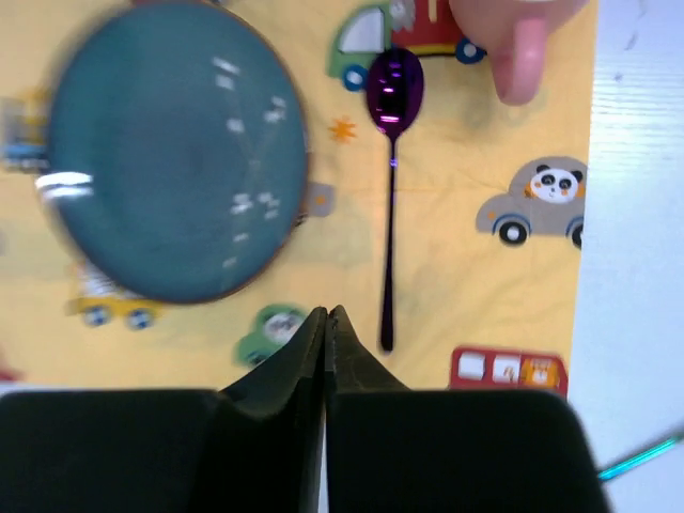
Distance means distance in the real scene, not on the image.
> What's the straight distance from pixel (169, 275) over to pixel (403, 165)?
~19.7cm.
> How distant is pixel (134, 301) from pixel (566, 55)?
~37.8cm.
> what depth is pixel (428, 444) at
~3.1cm.
> depth of pixel (169, 275)
~32.7cm.
> What's the range from the camera to pixel (403, 165)?
~30.3cm.
> Need the farther of pixel (566, 55) and pixel (134, 301) from the camera.
Pixel (134, 301).
> what is distance of pixel (245, 216) to the camera
~31.8cm.
> Find the distance between pixel (227, 161) and the camera.
~32.0cm.
